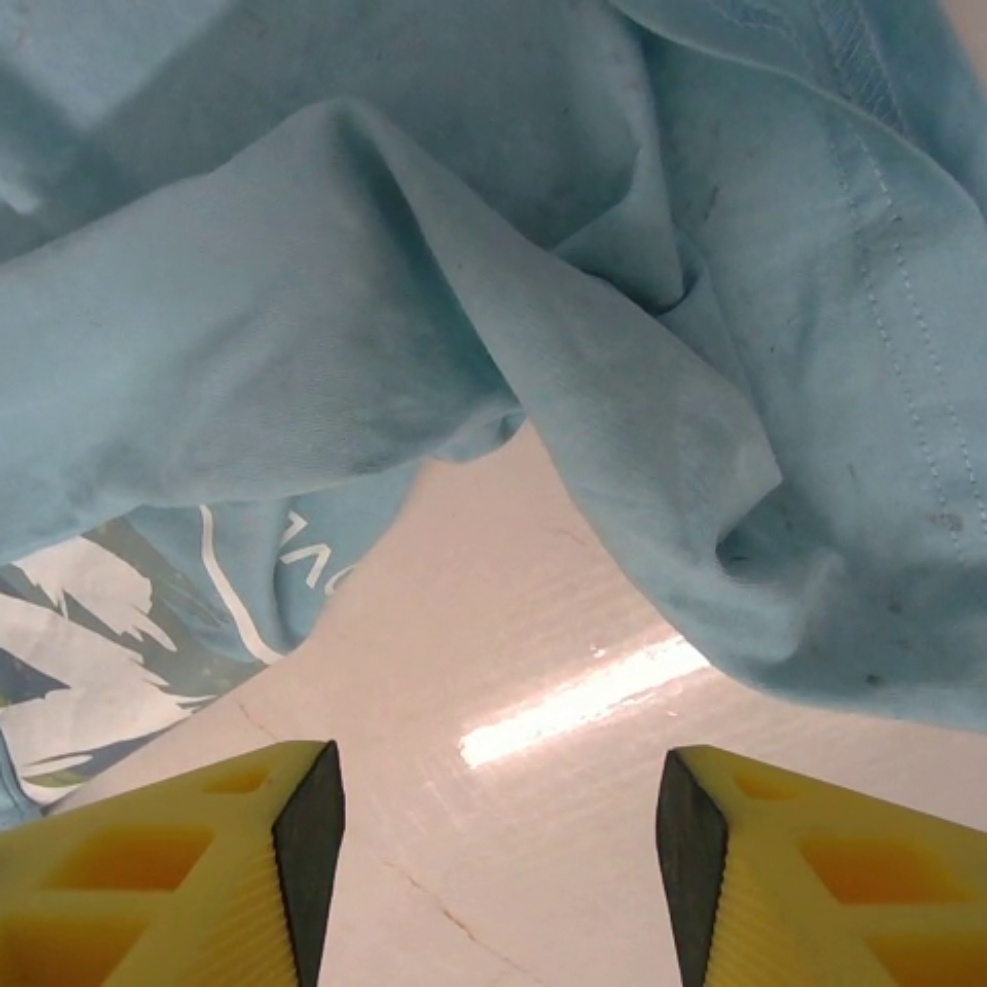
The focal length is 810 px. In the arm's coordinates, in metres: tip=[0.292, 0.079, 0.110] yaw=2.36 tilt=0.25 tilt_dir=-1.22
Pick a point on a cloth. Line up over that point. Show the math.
Cloth: pixel (194, 266)
Going straight down, the gripper lands at: (596, 495)
Gap right in the picture: about -0.075 m
Gap up in the picture: about 0.050 m
Picture right, in the arm's axes = (cos(yaw), sin(yaw)) = (cos(2.36), sin(2.36)) = (-0.710, 0.704)
Picture up, in the arm's axes = (-sin(yaw), cos(yaw)) = (-0.704, -0.710)
Move = gap right * picture right + gap up * picture up = -0.075 * (-0.710, 0.704) + 0.050 * (-0.704, -0.710) = (0.018, -0.088) m
Target = tip + move = (0.292, 0.079) + (0.018, -0.088) = (0.310, -0.009) m
Length of the move = sqrt(0.018^2 + (-0.088)^2) = 0.090 m
Lined up to begin with (within 0.02 m)? 0.090 >= 0.02, so no
